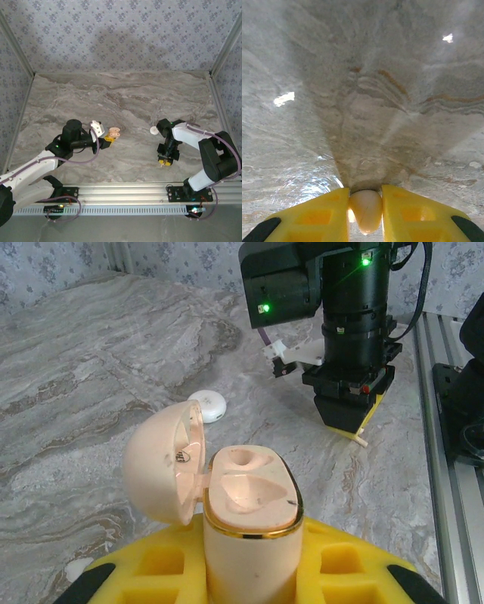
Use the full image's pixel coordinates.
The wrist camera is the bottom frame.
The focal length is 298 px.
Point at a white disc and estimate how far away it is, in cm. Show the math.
Location: (207, 404)
Opposite edges: (200, 390), (220, 418)
Apparent size = sqrt((220 - 200)^2 + (418 - 390)^2) = 34 px
Physical size ≈ 4.5 cm
Distance = focal length * physical size / apparent size = 298 * 4.5 / 34 = 39.4 cm
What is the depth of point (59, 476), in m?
0.304
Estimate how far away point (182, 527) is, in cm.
7.7
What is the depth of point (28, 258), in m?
0.565
